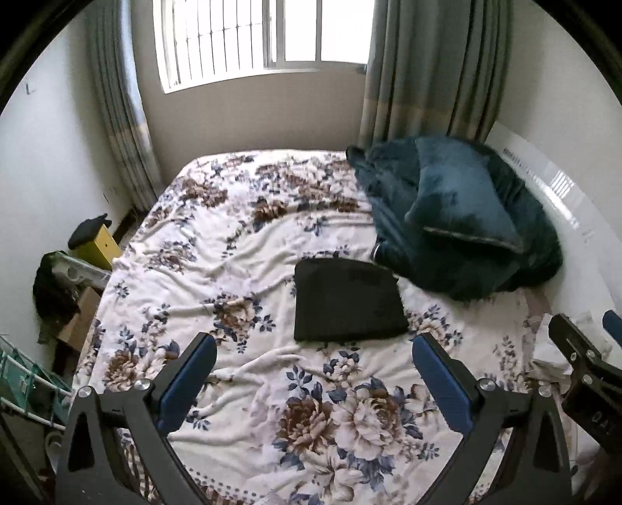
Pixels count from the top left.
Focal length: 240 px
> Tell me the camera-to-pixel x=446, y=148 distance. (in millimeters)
approx. 862 millimeters
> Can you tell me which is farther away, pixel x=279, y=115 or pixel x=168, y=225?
pixel x=279, y=115
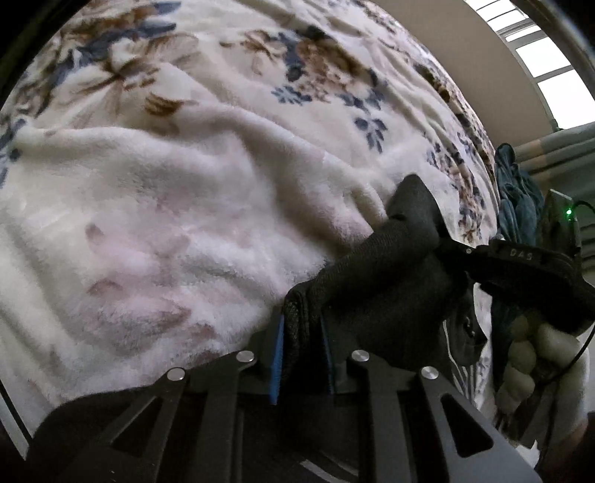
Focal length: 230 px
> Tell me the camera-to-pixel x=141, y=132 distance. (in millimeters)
approx. 86 millimeters
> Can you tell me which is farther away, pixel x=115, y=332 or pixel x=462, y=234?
pixel x=462, y=234
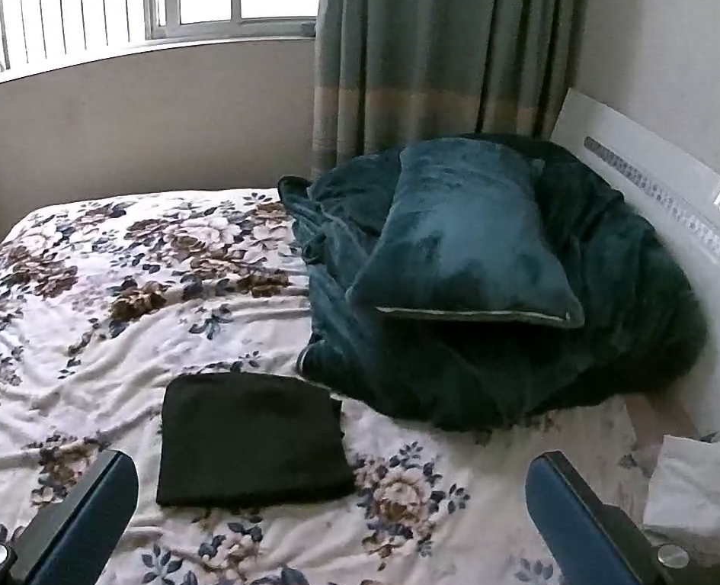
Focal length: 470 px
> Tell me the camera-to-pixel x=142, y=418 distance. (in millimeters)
approx. 784 millimeters
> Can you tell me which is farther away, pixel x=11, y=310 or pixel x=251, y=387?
pixel x=11, y=310
